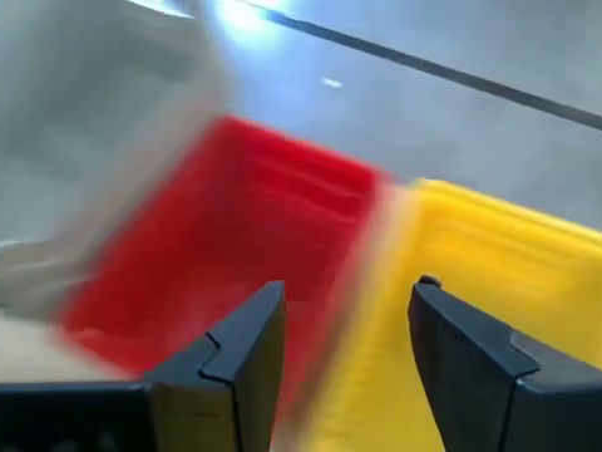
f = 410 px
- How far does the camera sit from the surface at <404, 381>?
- ~9.2 inches.
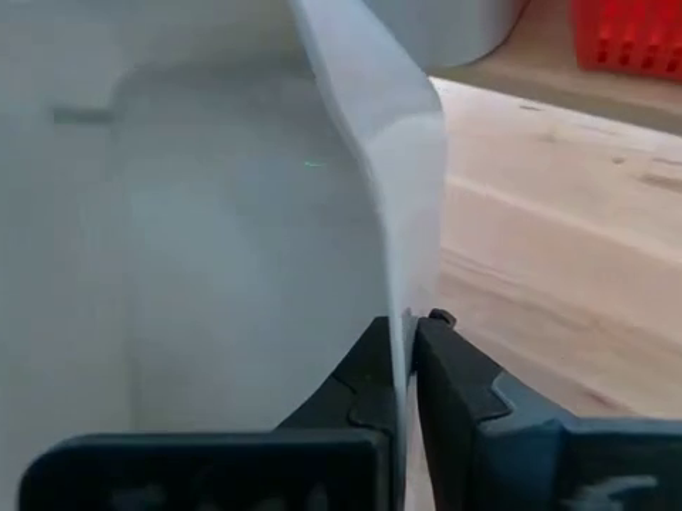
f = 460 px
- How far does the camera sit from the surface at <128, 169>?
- ~7.9 inches.
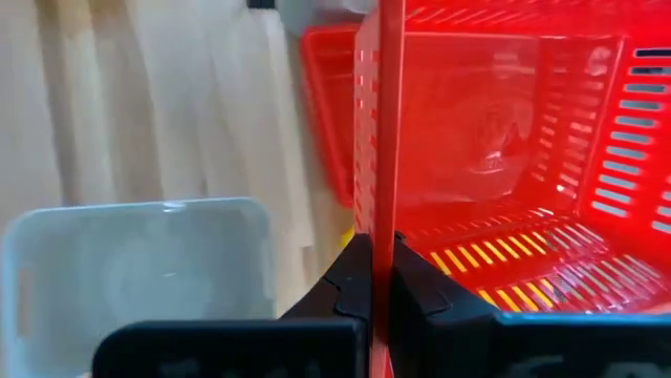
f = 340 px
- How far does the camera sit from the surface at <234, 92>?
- ~15.4 inches.
